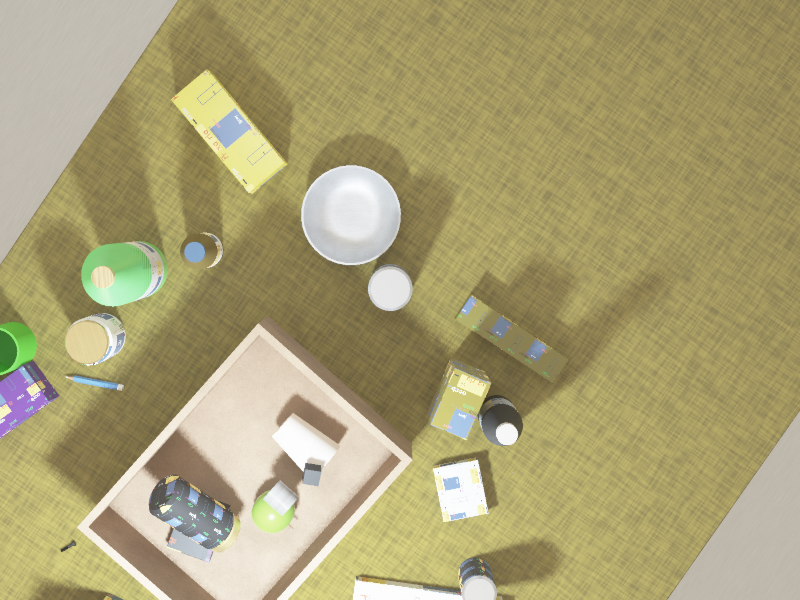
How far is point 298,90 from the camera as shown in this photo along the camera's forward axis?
2.424m

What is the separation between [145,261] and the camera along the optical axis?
2.246 meters

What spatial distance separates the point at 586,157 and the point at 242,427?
68.1 cm

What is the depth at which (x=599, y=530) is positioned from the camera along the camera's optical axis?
8.079 feet

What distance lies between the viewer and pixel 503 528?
246.2cm

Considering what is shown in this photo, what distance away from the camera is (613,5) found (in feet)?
7.936

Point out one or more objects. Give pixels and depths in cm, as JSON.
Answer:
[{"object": "bowl", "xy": [351, 215], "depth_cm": 243.1}]

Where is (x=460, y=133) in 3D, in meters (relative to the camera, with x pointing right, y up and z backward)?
(0.094, 0.258, -2.428)

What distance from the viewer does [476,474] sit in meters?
2.430

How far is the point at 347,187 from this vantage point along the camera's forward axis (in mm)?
2426

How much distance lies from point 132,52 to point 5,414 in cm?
104.3

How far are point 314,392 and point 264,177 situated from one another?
347 millimetres

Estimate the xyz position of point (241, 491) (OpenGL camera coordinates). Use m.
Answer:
(-0.248, -0.300, -2.454)

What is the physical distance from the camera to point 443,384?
2362 millimetres

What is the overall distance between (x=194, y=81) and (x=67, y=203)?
0.933 feet
